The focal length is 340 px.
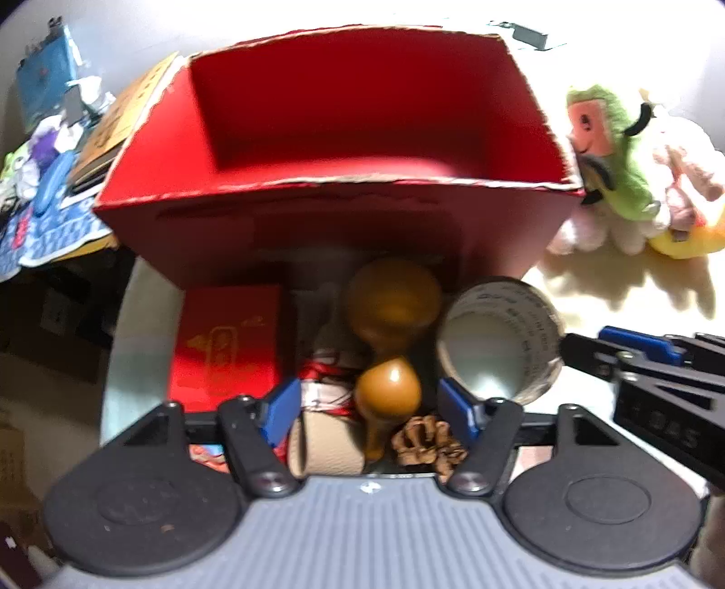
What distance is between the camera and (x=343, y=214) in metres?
0.169

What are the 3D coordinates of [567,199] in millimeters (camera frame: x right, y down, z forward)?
(99, -52, 144)

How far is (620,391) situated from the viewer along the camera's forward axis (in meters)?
0.099

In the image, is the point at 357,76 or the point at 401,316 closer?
the point at 401,316

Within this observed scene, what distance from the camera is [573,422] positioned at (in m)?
0.077

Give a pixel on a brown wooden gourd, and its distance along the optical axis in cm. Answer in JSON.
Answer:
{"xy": [390, 345], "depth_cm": 19.2}

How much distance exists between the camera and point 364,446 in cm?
21.1

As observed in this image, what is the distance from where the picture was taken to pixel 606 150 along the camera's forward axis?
7.68 inches

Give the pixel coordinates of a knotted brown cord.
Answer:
[426,442]

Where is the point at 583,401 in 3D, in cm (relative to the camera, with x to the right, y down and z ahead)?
(17.0, 8.1, 22.5)

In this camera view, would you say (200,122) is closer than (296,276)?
No

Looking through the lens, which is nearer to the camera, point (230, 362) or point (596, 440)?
point (596, 440)

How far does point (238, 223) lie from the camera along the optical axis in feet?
0.577

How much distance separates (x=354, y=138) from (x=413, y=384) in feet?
0.873

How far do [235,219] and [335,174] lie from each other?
16.6 centimetres

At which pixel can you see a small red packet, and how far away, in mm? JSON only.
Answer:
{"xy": [227, 345], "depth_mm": 213}

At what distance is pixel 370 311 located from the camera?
185 millimetres

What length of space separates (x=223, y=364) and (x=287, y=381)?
99mm

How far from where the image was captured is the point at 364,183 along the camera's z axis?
0.479 ft

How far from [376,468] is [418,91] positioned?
0.332 metres
